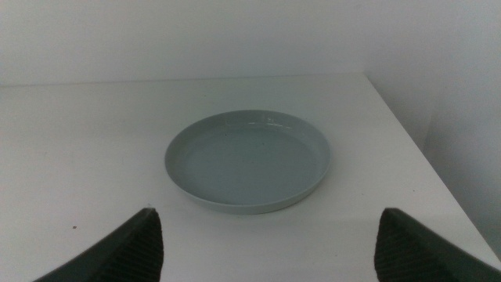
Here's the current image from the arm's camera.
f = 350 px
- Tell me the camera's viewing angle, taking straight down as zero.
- 57°
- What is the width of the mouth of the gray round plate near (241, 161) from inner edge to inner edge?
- 0.17 meters
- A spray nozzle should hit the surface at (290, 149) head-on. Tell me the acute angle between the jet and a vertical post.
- 1°
